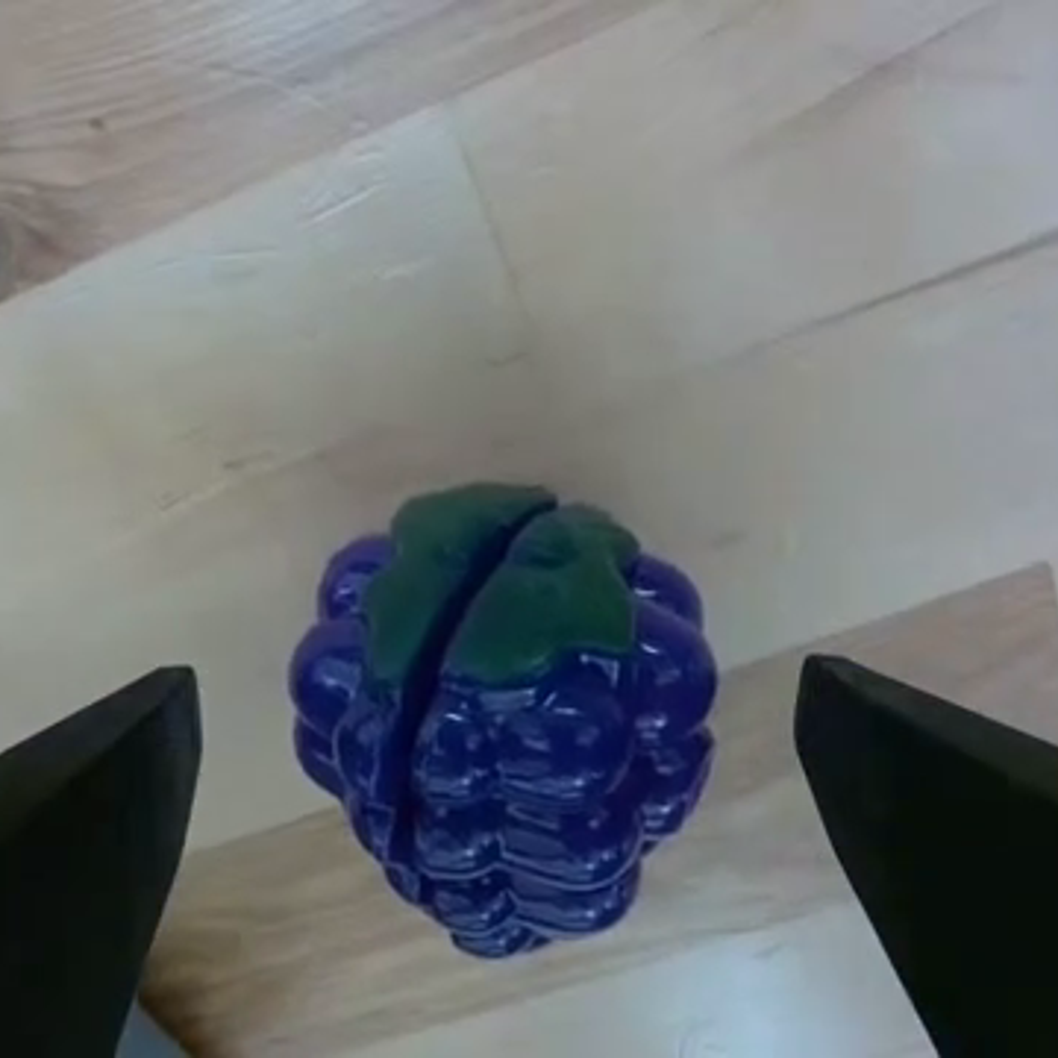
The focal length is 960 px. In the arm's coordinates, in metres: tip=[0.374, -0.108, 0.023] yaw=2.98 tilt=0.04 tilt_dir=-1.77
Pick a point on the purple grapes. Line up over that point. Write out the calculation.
Purple grapes: pixel (504, 715)
Spot straight below the gripper: (493, 705)
Gap right in the picture ≈ 0.000 m
Gap up in the picture ≈ 0.005 m
Picture right, in the arm's axes = (cos(yaw), sin(yaw)) = (cos(2.98), sin(2.98)) = (-0.987, 0.161)
Picture up, in the arm's axes = (-sin(yaw), cos(yaw)) = (-0.161, -0.987)
Move = gap right × picture right + gap up × picture up = 0.000 × (-0.987, 0.161) + 0.005 × (-0.161, -0.987) = (-0.001, -0.005) m
Target = tip + move = (0.374, -0.108) + (-0.001, -0.005) = (0.373, -0.113) m
Length of the move = √((-0.001)² + (-0.005)²) = 0.005 m
Lined up already (within 0.02 m)? 0.005 < 0.02, so yes
